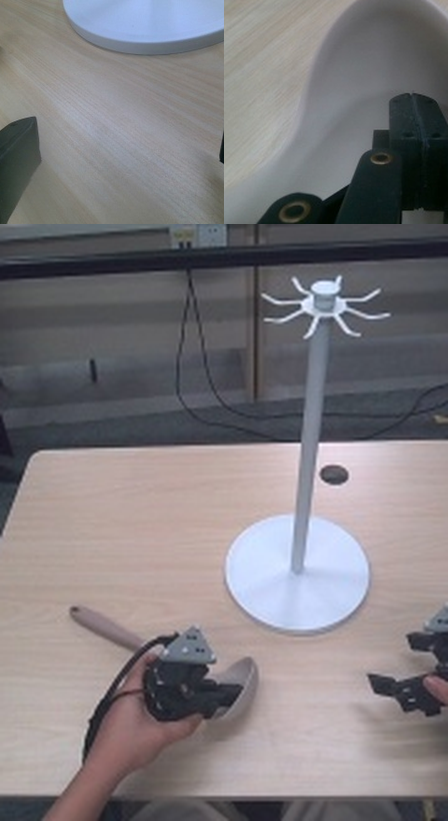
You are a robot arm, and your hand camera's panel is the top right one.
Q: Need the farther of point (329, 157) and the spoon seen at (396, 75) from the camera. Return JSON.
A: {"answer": "spoon seen at (396, 75)"}
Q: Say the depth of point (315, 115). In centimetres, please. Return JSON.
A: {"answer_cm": 11.2}
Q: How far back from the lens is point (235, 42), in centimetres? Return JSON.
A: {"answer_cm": 14.0}
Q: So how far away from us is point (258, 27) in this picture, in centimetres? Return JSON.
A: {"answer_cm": 14.5}
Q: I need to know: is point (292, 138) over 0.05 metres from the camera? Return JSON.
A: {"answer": true}
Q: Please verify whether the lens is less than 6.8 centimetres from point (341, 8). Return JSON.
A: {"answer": false}
